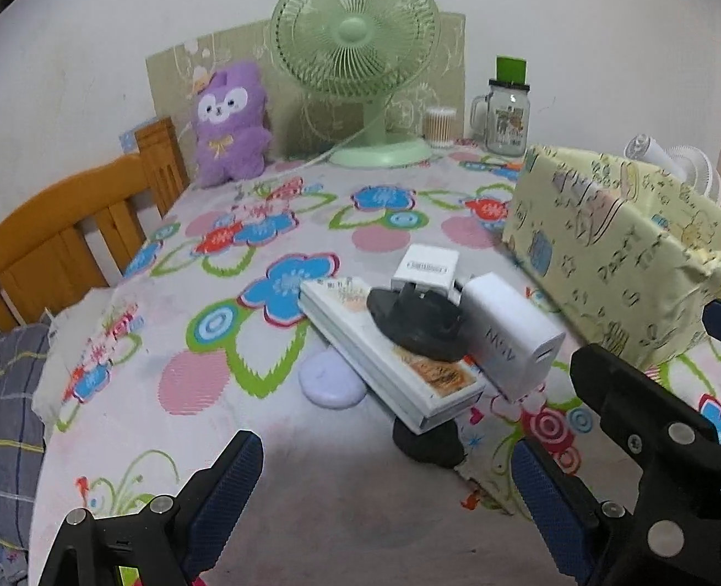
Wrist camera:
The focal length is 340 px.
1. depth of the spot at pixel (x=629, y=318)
Approximately 140 mm
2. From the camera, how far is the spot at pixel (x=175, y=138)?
Approximately 536 mm
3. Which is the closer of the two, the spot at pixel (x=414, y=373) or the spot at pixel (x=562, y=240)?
The spot at pixel (x=414, y=373)
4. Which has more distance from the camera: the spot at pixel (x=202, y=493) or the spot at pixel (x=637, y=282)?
The spot at pixel (x=637, y=282)
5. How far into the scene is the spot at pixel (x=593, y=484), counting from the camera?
Approximately 116 mm
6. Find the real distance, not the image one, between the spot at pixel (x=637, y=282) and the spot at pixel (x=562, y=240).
Approximately 68 mm
